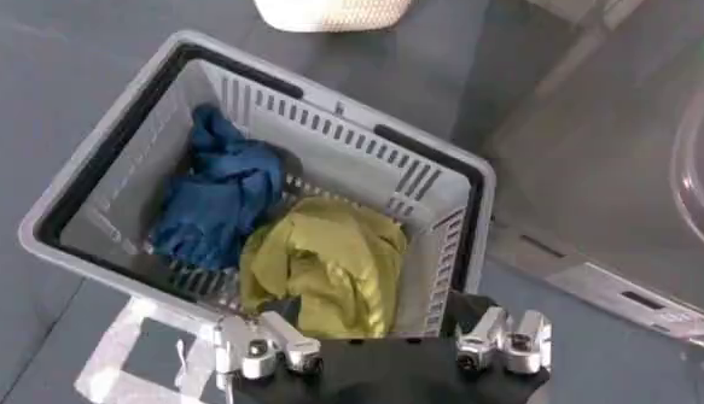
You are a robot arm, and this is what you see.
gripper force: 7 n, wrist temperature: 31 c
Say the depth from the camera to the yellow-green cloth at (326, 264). From the look of it, the yellow-green cloth at (326, 264) is 53.5 cm from the camera.
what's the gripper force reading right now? it's 7 n
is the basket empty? no, there are cloths in it.
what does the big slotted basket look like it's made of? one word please plastic
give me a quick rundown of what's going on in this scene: a grey slotted basket sits on a dark floor with a blue cloth and a yellow-green cloth inside. part of a metallic-looking appliance is on the right, and the bottom of a pale woven-looking container shows at the top. the robot's gripper is visible along the bottom edge.
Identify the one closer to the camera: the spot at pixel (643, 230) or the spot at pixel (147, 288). Depth-wise, of the spot at pixel (643, 230) and the spot at pixel (147, 288), the nearer is the spot at pixel (147, 288).
